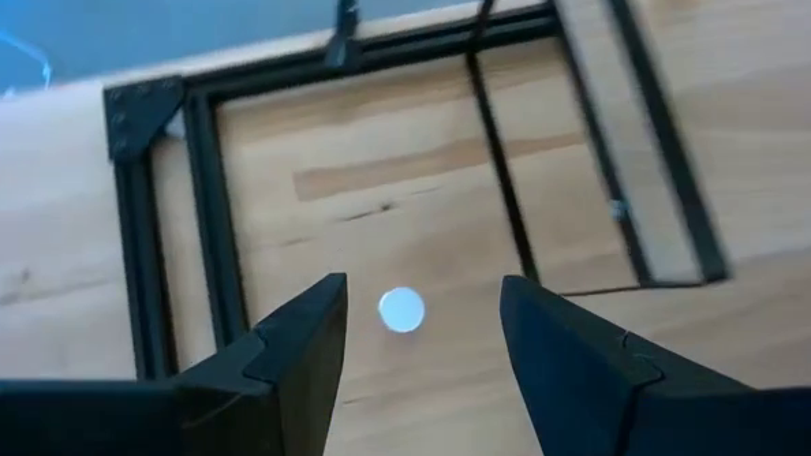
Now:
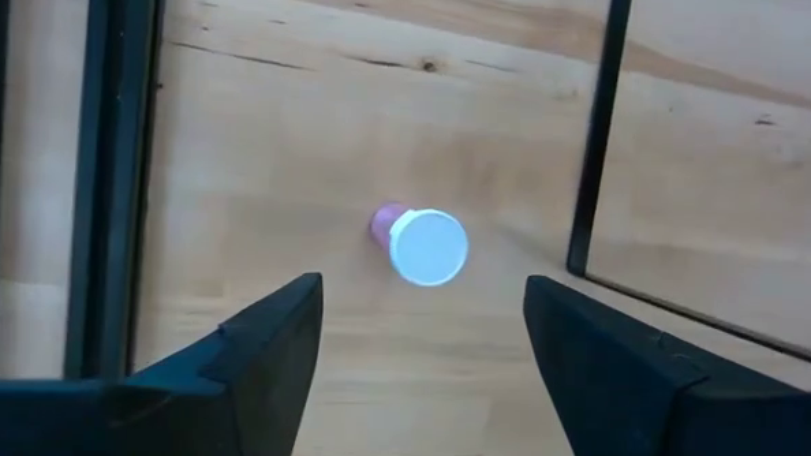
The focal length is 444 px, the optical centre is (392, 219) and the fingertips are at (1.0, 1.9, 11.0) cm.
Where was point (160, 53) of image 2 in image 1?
[239, 262]
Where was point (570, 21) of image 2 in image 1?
[463, 145]
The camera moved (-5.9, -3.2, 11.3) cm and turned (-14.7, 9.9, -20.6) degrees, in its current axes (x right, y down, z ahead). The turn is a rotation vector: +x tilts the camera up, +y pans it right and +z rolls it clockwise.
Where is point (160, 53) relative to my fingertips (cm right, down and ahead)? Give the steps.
Same point in image 1: (239, 262)
Lens distortion: small, but the shift is too small to rely on once the turn is undone
Estimated depth ≈ 18.2 cm
Right of the camera = (x - centre x) × depth / focal length = (160 - 392) × 18.2 / 444 = -9.5 cm
Down from the camera = (y - centre y) × depth / focal length = (53 - 219) × 18.2 / 444 = -6.8 cm
From the fingertips = (right, down, depth) - fingertips = (-9.5, -6.8, 18.2) - (1.0, 1.9, 11.0) = (-10.5, -8.7, 7.2) cm
Between the fingers? no
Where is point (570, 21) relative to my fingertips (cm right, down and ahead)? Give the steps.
Same point in image 1: (463, 145)
Lens distortion: small
Corrected for the turn = (463, 145) rotated by (14.7, -9.9, 20.6) degrees = (433, 43)
Parallax in x = 433 - 570 = -137 px
Pixels from centre = 433 - 392 = 41 px
Depth = (focal length × move right - pixels from centre × move ahead) / parallax = (444 × (-5.9) - 41 × 11.3) / (-137) = (-2619.6 - 463.3) / (-137) = -3082.9 / (-137) = 22.5 cm
Right of the camera ≈ 9.1 cm
Down from the camera ≈ -10.2 cm
From the fingertips = (right, down, depth) - fingertips = (9.1, -10.2, 22.5) - (1.0, 1.9, 11.0) = (8.1, -12.1, 11.5) cm
Between the fingers? no
